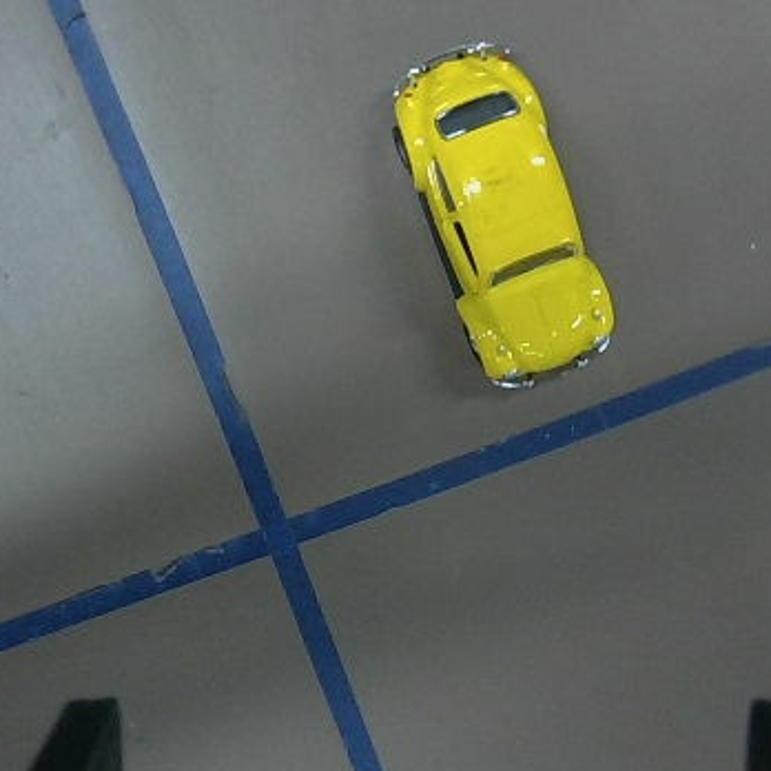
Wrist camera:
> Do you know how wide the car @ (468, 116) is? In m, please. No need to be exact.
0.04 metres
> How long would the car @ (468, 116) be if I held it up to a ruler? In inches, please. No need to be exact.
4 inches
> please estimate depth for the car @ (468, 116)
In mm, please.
322 millimetres
